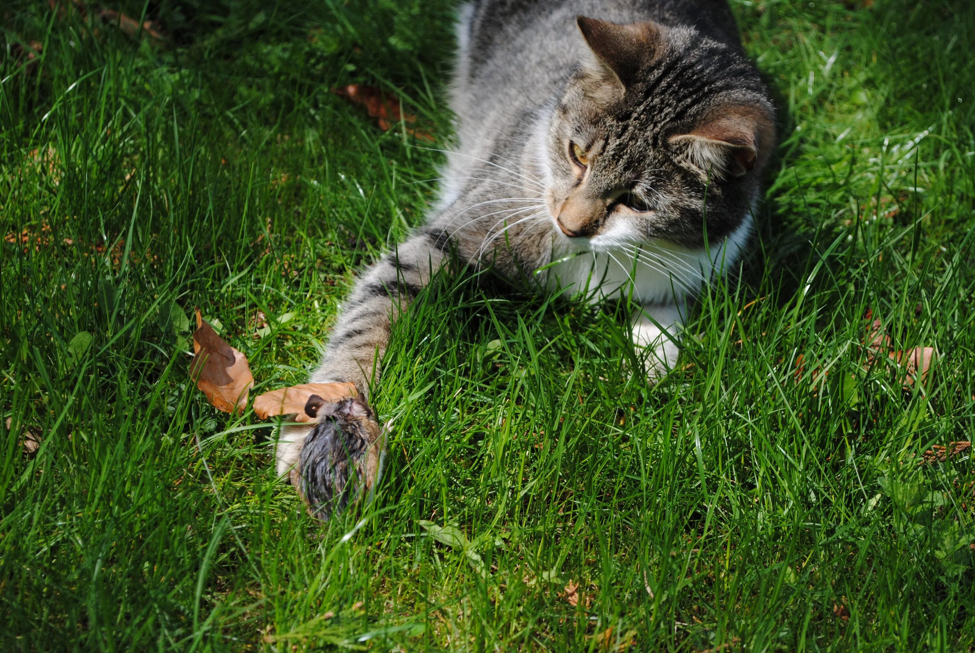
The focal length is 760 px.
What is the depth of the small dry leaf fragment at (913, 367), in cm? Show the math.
Endpoints: (933, 347), (904, 388)
Actual span ≈ 15.3 cm
Span in pixels = √((933 − 904)² + (388 − 347)²) = 50 px
Depth = focal length × actual span / span in pixels = 760 × 15.3 / 50 = 232.6 cm
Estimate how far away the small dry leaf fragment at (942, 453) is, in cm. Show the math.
Endpoints: (922, 456), (970, 446)
Actual span ≈ 13.9 cm
Span in pixels = √((970 − 922)² + (456 − 446)²) = 49 px
Depth = focal length × actual span / span in pixels = 760 × 13.9 / 49 = 215.6 cm
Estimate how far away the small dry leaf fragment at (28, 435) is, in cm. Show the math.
Endpoints: (5, 426), (41, 442)
Actual span ≈ 9.7 cm
Span in pixels = √((41 − 5)² + (442 − 426)²) = 39 px
Depth = focal length × actual span / span in pixels = 760 × 9.7 / 39 = 189.0 cm
